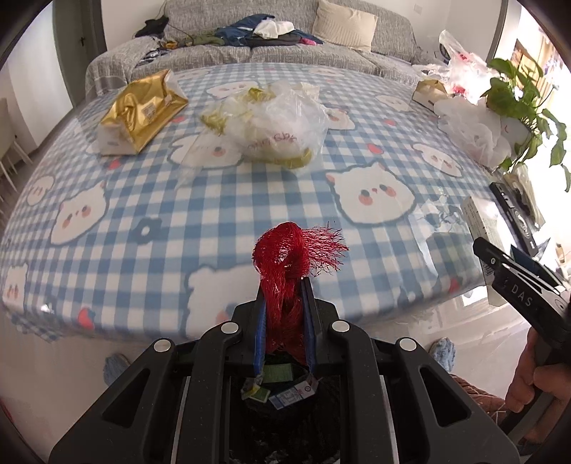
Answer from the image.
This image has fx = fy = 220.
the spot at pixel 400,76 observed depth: 33in
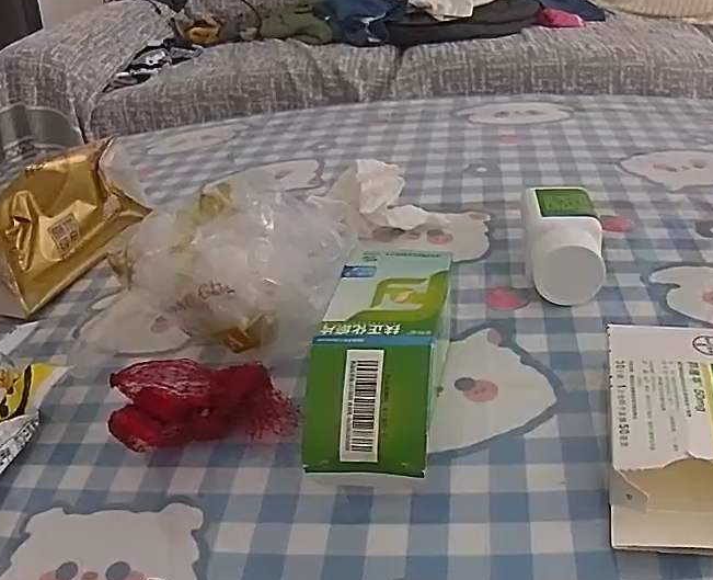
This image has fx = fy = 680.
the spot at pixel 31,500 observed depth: 11in
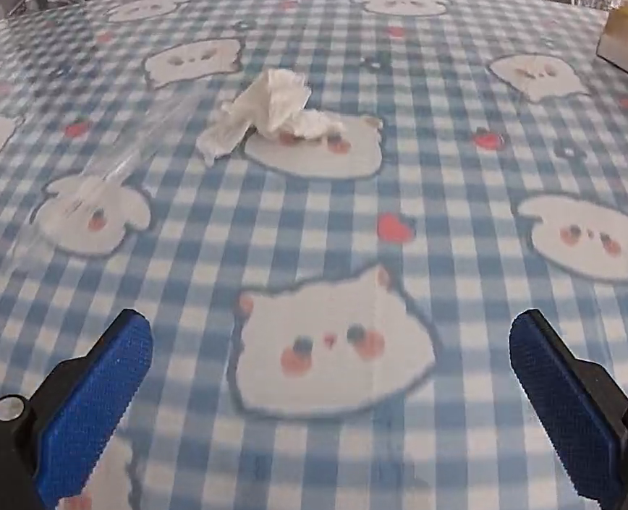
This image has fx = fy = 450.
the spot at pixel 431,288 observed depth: 9in
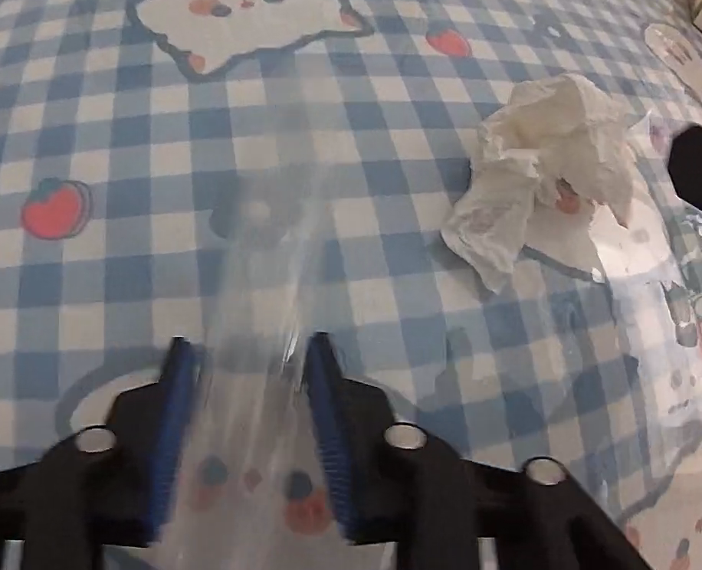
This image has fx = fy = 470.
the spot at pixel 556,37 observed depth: 9in
